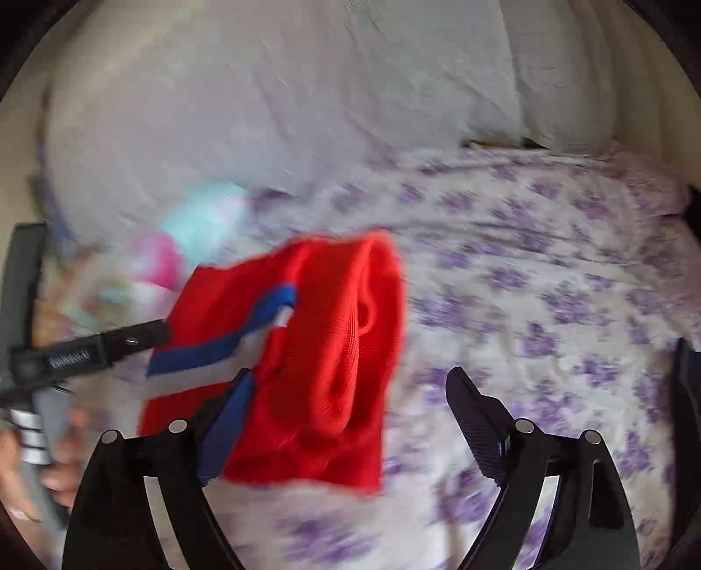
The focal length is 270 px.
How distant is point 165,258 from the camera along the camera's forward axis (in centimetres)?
36.7

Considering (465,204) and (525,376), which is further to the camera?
(465,204)

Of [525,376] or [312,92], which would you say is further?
[312,92]

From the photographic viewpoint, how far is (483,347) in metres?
0.233

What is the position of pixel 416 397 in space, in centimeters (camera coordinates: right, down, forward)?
(5.4, 8.3, 21.2)

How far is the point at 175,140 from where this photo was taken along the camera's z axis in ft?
1.551

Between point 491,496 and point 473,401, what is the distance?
12.6 centimetres

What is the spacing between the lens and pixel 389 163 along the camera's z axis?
419mm

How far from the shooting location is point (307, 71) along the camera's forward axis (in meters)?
0.364

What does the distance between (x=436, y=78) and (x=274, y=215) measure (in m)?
0.417

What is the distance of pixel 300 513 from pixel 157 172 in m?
0.796

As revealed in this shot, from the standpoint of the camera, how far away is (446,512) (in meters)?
0.133

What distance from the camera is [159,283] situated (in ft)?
1.144

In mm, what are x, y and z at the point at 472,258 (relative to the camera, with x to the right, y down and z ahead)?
(154, -52, 321)

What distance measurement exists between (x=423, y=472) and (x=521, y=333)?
6.46 inches

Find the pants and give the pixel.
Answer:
[316,360]

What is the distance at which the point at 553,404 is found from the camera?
0.168m

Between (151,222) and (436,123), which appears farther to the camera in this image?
(151,222)
